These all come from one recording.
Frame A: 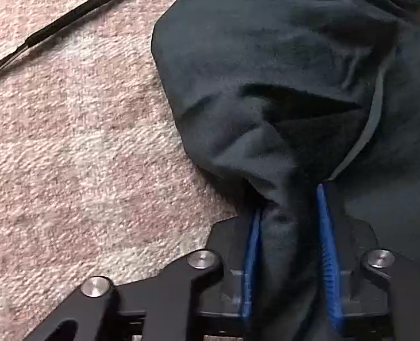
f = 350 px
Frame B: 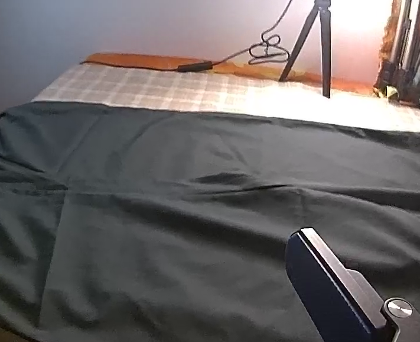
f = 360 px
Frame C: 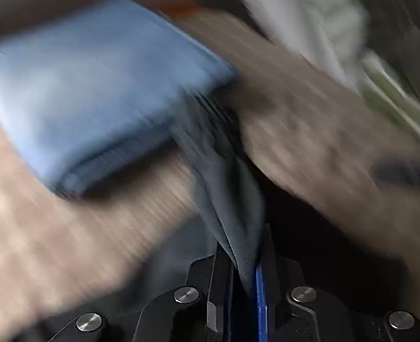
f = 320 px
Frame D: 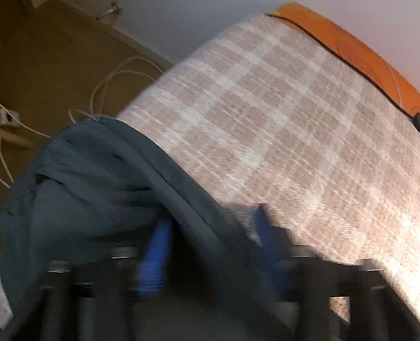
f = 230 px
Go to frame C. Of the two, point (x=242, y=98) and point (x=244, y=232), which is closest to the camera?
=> Point (x=244, y=232)
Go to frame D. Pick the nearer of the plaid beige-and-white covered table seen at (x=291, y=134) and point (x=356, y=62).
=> The plaid beige-and-white covered table seen at (x=291, y=134)
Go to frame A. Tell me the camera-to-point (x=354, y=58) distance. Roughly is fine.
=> 13 cm
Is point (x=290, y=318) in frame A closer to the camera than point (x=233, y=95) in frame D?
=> Yes
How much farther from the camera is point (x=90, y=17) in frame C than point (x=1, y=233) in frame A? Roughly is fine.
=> 20 cm
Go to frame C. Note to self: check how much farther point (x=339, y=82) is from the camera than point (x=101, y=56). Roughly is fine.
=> 14 cm
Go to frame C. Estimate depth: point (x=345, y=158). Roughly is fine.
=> 30 cm
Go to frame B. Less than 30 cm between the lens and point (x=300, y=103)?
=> No
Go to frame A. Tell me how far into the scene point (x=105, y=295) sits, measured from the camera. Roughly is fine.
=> 7 cm
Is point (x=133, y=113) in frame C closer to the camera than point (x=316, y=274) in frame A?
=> No
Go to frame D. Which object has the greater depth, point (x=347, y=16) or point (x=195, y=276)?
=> Point (x=347, y=16)
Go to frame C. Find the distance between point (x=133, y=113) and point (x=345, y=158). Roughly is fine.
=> 21 cm
